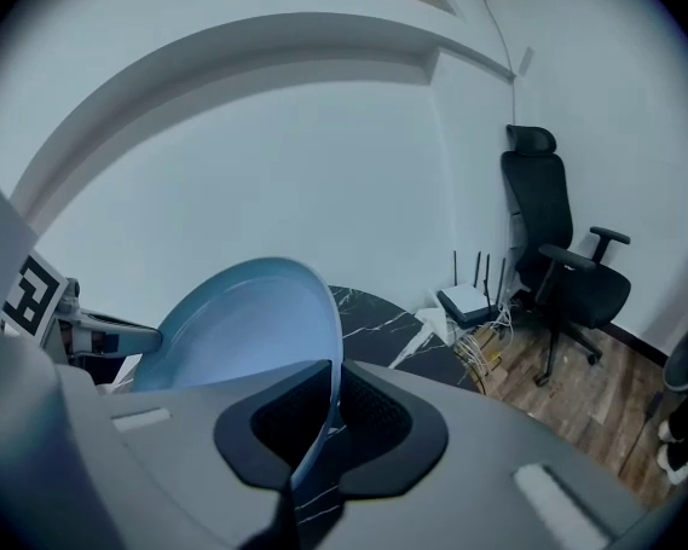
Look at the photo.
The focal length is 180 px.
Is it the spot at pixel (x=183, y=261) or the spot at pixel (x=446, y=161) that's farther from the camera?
The spot at pixel (x=446, y=161)
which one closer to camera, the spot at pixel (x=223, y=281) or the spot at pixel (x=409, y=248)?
The spot at pixel (x=223, y=281)
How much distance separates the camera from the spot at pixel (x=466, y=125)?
Approx. 510 mm
